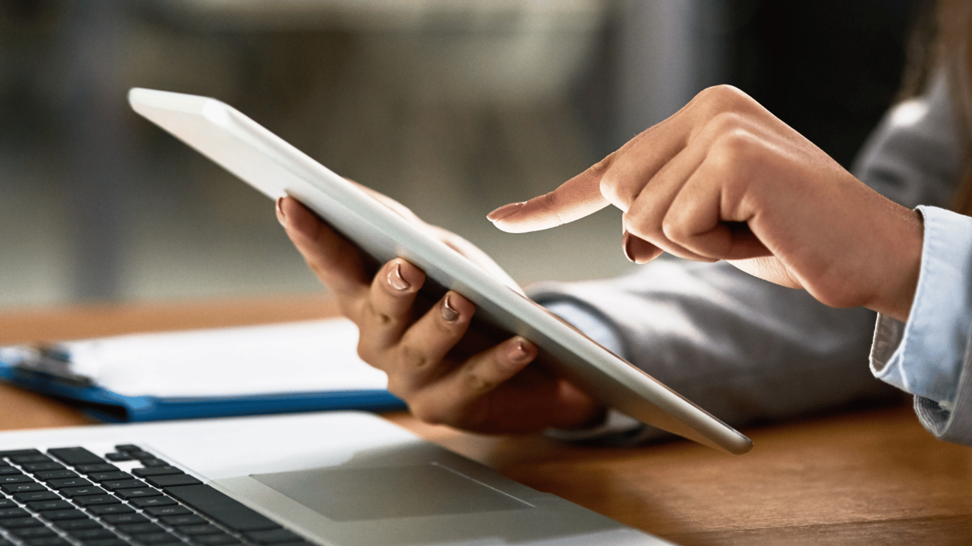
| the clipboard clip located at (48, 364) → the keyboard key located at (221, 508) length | 300 mm |
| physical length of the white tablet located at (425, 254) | 269 mm |
